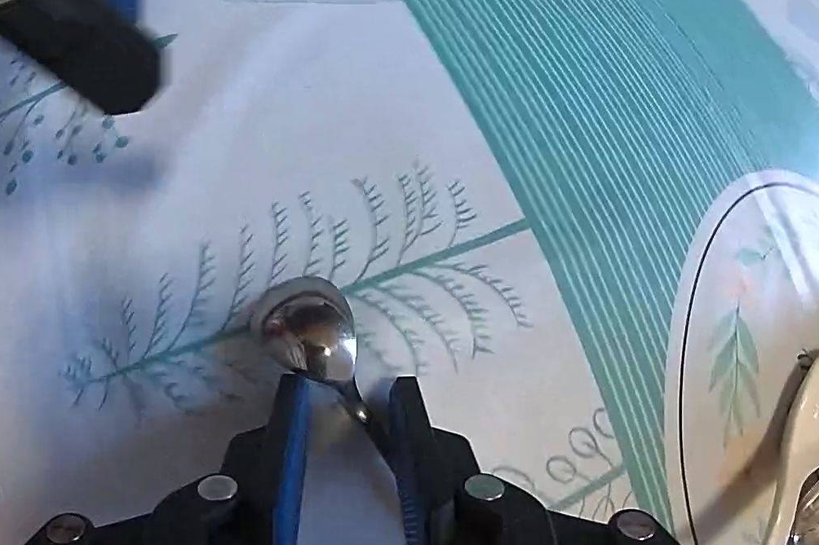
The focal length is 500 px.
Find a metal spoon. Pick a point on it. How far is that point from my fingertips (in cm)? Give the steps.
Where the fingertips would meet: at (348, 412), depth: about 12.9 cm
Metal spoon: at (303, 321), depth: about 11.6 cm
Forward = object depth - fingertip depth = 11.6 - 12.9 = -1.3 cm
Right of the fingertips: about -1.0 cm
Down from the fingertips: about -2.6 cm
Total distance = sqrt(forward^2 + right^2 + down^2) = sqrt((-1.3)^2 + (-1.0)^2 + (-2.6)^2) = 3.1 cm
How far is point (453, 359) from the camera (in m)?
0.120
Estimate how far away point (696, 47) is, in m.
0.159
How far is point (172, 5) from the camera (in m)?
0.159
